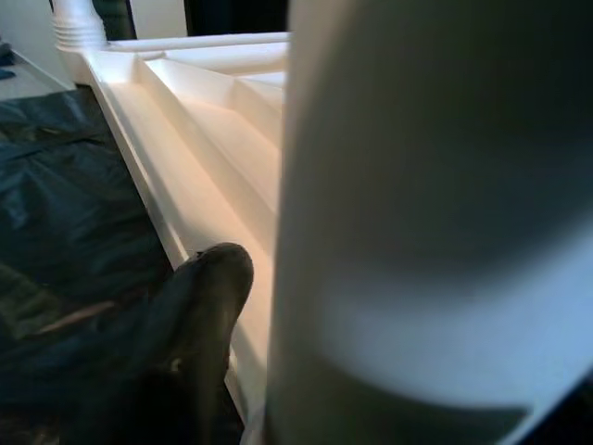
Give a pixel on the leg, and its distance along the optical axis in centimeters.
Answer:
(436, 212), 6.5 centimeters

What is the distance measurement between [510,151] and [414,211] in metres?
0.019

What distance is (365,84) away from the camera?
0.095 m

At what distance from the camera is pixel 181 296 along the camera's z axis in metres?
0.074

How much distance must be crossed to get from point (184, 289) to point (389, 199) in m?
0.045

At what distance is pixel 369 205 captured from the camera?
8.0cm

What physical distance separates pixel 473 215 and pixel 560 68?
1.00 inches

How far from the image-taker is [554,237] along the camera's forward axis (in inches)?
2.75

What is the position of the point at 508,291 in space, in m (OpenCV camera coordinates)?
(0.040, 0.013, 0.070)

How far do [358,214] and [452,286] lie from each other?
2.4cm

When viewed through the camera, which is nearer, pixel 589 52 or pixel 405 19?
pixel 589 52

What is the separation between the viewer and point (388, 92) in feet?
0.288

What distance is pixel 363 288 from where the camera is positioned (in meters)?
0.069

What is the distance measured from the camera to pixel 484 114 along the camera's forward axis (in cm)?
6.5

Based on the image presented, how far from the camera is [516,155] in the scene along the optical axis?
6.3 centimetres

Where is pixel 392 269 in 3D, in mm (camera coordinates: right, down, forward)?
(17, 9, 67)
